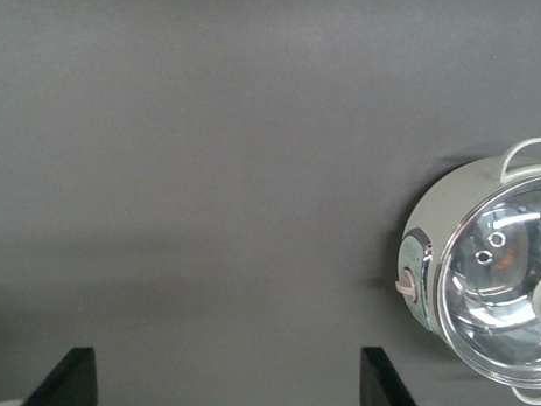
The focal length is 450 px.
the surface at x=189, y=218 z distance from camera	0.59 m
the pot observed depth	0.55 m
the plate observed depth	plate not found
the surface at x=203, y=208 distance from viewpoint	0.59 m
